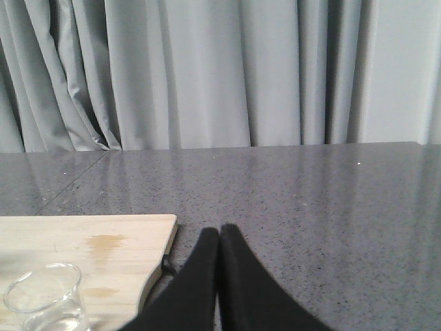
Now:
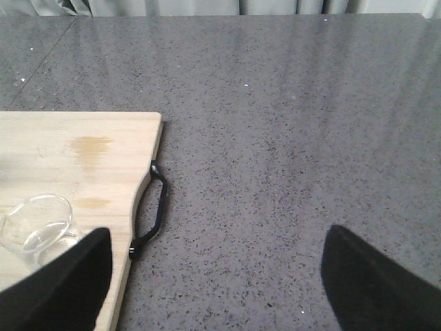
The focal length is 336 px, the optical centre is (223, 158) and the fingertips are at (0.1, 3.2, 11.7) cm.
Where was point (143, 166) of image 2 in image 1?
[155, 259]
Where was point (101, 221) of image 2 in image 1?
[107, 309]
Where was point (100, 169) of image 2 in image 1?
[112, 262]
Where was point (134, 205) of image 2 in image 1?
[142, 295]
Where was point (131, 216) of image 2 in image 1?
[138, 305]
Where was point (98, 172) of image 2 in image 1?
[109, 264]
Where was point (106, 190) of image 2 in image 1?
[115, 281]
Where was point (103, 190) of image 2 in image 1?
[112, 281]
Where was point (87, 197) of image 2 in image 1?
[96, 287]
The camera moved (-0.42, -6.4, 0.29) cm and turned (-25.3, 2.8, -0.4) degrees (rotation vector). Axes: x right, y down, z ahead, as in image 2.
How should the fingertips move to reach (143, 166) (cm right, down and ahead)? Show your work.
Match in image 1: (155, 259)
Lens distortion: small
Without the rotation = (155, 259) rotated by (25.3, -2.8, 0.4) degrees = (140, 107)
Disparity in y = 107 − 166 = -59 px
Pixels from centre = 107 − 158 = -51 px
Depth = (focal length × move down − pixels from centre × move ahead) / disparity = (336 × (-6.4) − (-51) × 0.29) / (-59) = (-2150.4 − (-14.79)) / (-59) = -2135.61 / (-59) = 36.2 cm
Right of the camera = (x − centre x) × depth / focal length = (143 − 223) × 36.2 / 336 = -8.6 cm
Down from the camera = (y − centre y) × depth / focal length = (166 − 158) × 36.2 / 336 = 0.9 cm
Offset = (right, down, depth) − fingertips = (-8.6, 0.9, 36.2) − (0.1, 3.2, 11.7) = (-8.7, -2.3, 24.5) cm
Would the fingertips close on that exact spot? no
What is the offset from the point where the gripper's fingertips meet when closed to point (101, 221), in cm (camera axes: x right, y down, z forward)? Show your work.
Match in image 1: (107, 309)
Lens distortion: small
Without the rotation = (107, 309) rotated by (25.3, -2.8, 0.4) degrees = (99, 152)
Disparity in y = 152 − 221 = -69 px
Pixels from centre = 152 − 158 = -6 px
Depth = (focal length × move down − pixels from centre × move ahead) / disparity = (336 × (-6.4) − (-6) × 0.29) / (-69) = (-2150.4 − (-1.74)) / (-69) = -2148.66 / (-69) = 31.1 cm
Right of the camera = (x − centre x) × depth / focal length = (101 − 223) × 31.1 / 336 = -11.3 cm
Down from the camera = (y − centre y) × depth / focal length = (221 − 158) × 31.1 / 336 = 5.8 cm
Offset = (right, down, depth) − fingertips = (-11.3, 5.8, 31.1) − (0.1, 3.2, 11.7) = (-11.4, 2.6, 19.4) cm
Would the fingertips close on that exact spot? no
